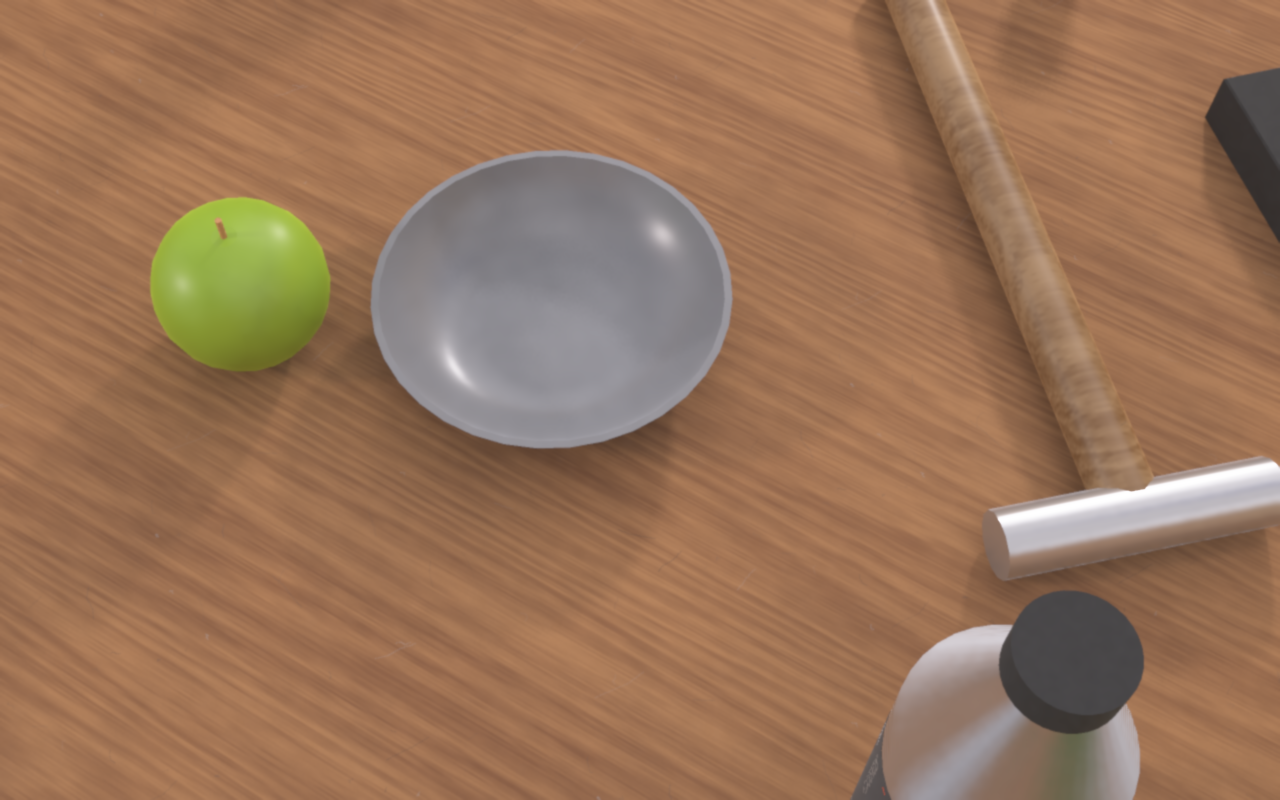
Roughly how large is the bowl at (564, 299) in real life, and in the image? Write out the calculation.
Actual size ≈ 14.2 cm
Endpoints: (371, 299), (731, 299)
Apparent size = 731 − 371 = 360 px
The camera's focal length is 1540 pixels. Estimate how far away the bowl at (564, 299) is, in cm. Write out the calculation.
Distance = focal length × actual size / apparent size = 1540 × 14.2 / 360 = 60.7 cm
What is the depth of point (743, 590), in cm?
57.7
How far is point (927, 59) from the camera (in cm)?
68.7
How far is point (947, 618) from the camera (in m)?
0.573
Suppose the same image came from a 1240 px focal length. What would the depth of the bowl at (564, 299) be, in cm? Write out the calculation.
Distance = focal length × actual size / apparent size = 1240 × 14.2 / 360 = 48.9 cm
